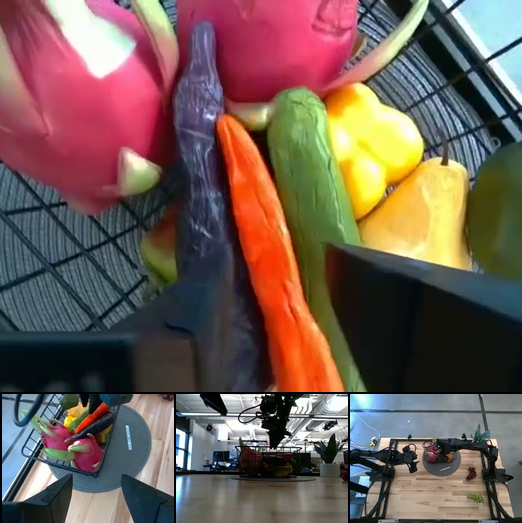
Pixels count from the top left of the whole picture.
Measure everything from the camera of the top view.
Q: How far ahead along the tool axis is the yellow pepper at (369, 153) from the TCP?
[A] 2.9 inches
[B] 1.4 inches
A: A
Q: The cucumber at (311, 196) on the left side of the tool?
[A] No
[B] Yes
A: A
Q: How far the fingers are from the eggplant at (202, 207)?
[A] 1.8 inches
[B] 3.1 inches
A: A
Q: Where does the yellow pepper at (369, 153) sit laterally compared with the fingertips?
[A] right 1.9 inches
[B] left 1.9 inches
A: A
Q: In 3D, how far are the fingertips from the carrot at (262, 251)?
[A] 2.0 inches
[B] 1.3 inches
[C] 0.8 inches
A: B
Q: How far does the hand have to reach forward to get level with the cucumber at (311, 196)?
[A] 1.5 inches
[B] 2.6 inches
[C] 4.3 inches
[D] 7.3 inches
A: A
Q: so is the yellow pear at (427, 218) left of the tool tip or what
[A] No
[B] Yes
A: A
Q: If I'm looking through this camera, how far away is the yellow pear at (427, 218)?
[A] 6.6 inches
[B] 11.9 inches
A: A
